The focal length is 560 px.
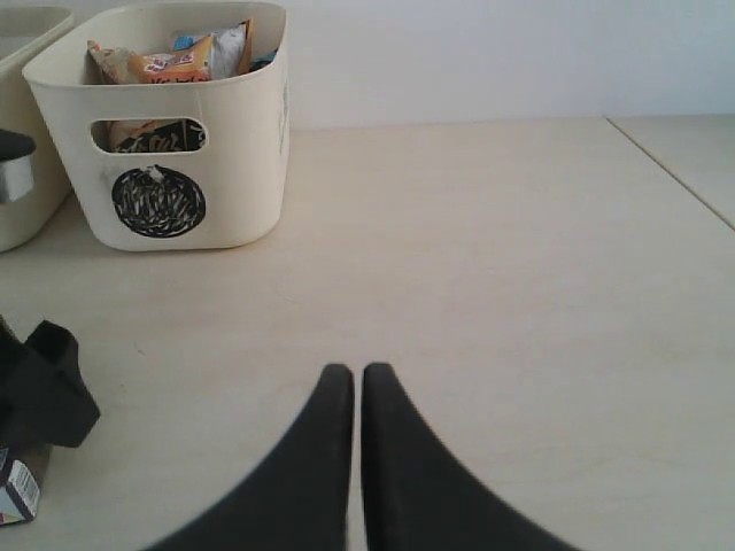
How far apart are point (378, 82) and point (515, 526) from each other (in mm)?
617

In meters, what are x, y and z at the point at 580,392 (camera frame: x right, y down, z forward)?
(0.128, 0.084, 0.340)

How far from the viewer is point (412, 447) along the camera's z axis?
8.4cm

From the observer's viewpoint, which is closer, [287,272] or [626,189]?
[287,272]

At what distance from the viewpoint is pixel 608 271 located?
1.432 ft

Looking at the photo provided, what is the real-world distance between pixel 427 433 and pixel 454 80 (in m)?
0.606

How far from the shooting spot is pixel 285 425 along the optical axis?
321 mm

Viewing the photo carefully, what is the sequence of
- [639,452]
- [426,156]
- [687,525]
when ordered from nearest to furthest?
[687,525], [639,452], [426,156]

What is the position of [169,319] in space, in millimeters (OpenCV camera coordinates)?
(-136, 47, 395)

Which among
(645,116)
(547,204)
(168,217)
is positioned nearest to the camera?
(168,217)

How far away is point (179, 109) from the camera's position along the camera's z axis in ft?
1.247

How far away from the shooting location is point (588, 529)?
0.272 metres

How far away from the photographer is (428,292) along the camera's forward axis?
16.43 inches

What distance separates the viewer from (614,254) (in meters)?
0.455

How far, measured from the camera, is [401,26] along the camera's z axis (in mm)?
604

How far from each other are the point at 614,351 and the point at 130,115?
35.4 centimetres

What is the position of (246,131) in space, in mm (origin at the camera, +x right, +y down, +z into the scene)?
(-85, -86, 405)

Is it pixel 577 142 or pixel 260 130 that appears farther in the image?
pixel 577 142

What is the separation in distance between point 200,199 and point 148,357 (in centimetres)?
12.5

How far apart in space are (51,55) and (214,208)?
0.169m

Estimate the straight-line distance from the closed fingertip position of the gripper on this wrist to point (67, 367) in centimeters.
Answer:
20.2

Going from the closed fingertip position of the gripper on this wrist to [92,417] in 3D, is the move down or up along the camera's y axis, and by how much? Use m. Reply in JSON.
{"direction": "down", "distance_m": 0.050}

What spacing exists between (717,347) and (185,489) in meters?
0.335

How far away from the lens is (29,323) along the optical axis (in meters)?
0.393

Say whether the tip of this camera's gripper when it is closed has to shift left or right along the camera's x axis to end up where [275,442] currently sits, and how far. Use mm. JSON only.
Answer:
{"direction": "left", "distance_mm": 49}

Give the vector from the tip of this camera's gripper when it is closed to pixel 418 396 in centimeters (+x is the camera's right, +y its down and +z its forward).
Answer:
(3.2, 5.5, 21.7)
